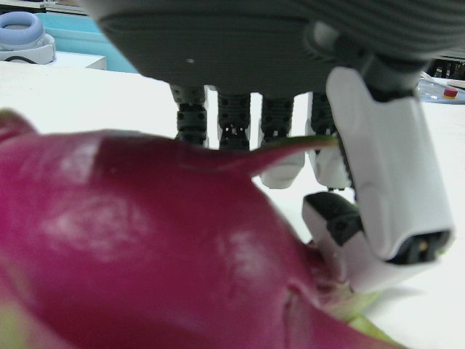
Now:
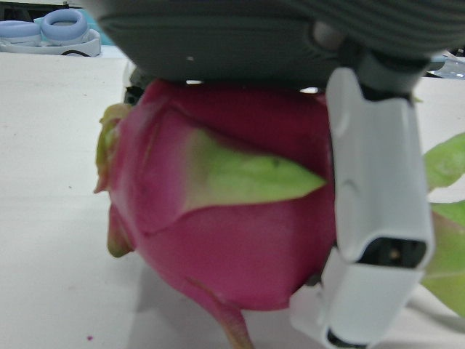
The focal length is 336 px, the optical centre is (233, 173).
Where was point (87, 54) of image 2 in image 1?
[34, 61]
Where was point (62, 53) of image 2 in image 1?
[6, 59]
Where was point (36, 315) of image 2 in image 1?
out of view
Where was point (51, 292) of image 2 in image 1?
out of view
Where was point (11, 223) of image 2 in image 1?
out of view
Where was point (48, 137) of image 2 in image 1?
out of view
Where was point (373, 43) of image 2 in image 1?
on the gripper
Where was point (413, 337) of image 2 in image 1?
out of view
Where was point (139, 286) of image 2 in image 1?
out of view
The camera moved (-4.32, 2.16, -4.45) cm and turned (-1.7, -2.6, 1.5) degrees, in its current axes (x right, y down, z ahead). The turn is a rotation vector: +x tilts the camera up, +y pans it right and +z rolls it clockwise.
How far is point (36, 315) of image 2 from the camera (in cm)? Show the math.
Match in image 1: out of view, so can't triangulate
Estimated depth ~ 16.1 cm
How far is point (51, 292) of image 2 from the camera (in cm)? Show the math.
Match in image 1: out of view, so can't triangulate
Estimated depth ~ 17.2 cm
